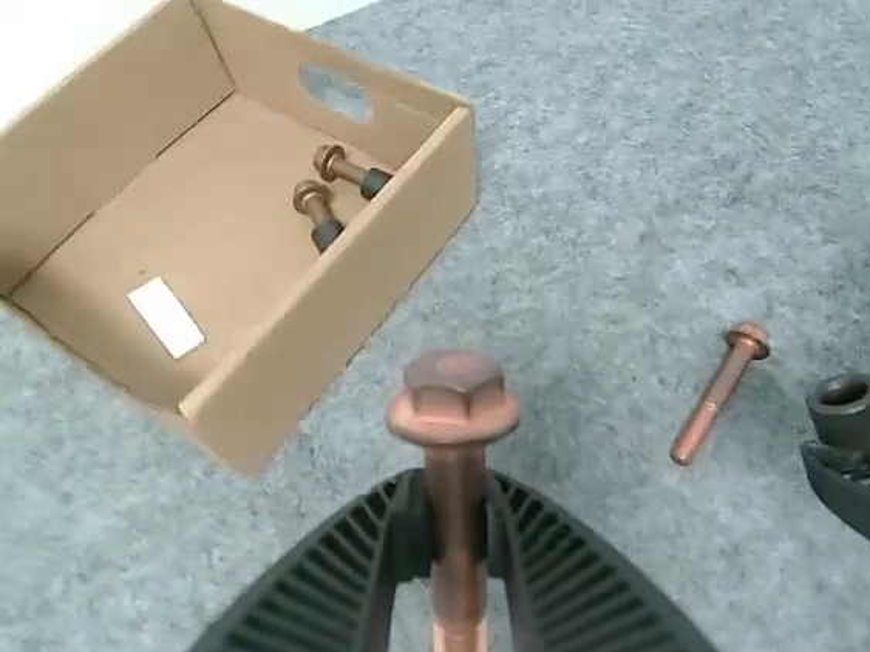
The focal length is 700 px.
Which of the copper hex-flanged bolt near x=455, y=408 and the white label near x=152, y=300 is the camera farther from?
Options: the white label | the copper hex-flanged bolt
the white label
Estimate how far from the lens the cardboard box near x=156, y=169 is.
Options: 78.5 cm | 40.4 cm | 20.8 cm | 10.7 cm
40.4 cm
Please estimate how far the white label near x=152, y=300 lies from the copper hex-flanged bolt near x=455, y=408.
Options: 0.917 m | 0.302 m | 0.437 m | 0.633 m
0.302 m
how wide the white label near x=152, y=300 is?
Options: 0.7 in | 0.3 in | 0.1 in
0.7 in
